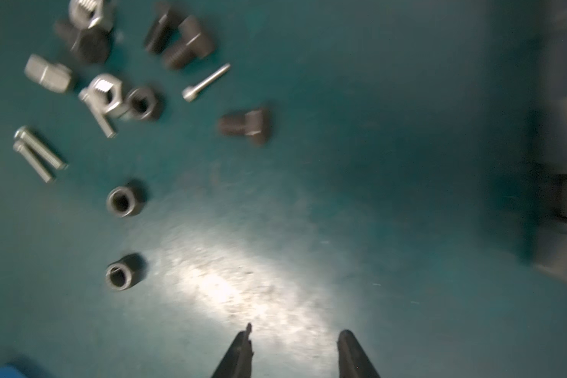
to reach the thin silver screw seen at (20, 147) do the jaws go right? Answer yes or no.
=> no
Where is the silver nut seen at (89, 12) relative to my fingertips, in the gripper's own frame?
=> left: 5.5 in, up: 4.6 in, forward: 6.2 in
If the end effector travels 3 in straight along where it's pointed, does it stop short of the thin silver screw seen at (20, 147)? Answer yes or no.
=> yes
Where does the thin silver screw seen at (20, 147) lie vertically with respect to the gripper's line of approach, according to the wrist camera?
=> up: 1.2 in
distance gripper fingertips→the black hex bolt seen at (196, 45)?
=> about 6.9 in
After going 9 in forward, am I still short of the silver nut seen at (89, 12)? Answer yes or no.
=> no
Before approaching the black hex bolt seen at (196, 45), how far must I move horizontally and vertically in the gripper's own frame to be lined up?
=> left: 2.4 in, up: 3.8 in
